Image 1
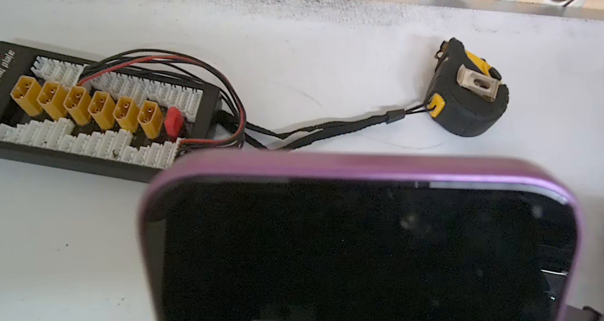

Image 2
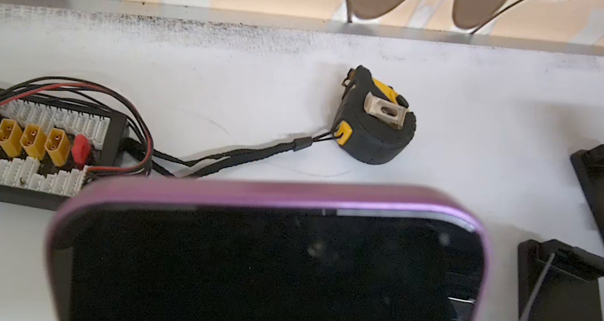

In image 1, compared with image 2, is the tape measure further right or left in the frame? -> right
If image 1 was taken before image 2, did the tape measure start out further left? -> no
